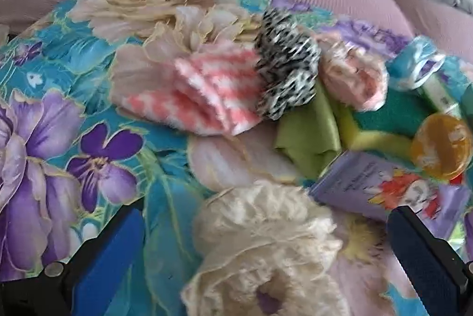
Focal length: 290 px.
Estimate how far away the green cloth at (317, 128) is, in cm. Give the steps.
Actual size: about 4.8 cm
Edge pixels: (289, 158), (333, 112)
Apparent size = sqrt((333 - 289)^2 + (158 - 112)^2) = 64 px
Depth = focal length * actual size / apparent size = 290 * 4.8 / 64 = 21.8 cm
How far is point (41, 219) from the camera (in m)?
0.143
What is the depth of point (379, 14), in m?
0.494
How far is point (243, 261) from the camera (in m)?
0.122
